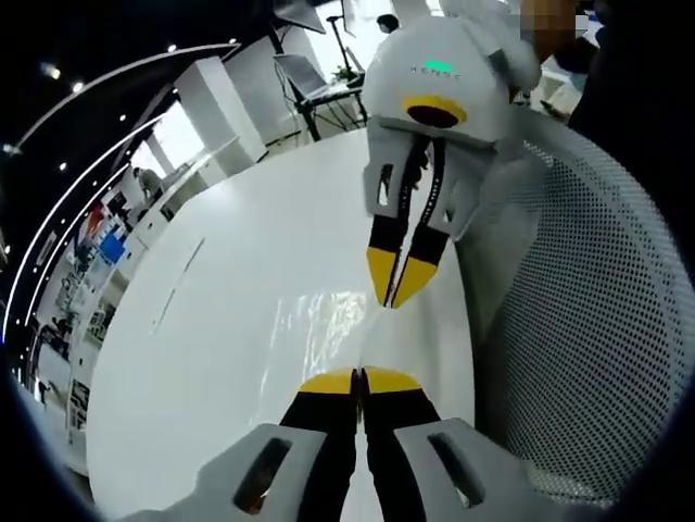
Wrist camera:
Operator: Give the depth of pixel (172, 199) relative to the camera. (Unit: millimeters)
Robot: 2611 mm
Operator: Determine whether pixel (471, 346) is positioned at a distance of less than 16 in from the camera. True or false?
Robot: true
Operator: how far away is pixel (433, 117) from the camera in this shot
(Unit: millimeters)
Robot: 77 mm
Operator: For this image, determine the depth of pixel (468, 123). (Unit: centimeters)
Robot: 7.4 cm
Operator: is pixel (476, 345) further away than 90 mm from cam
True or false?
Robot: true
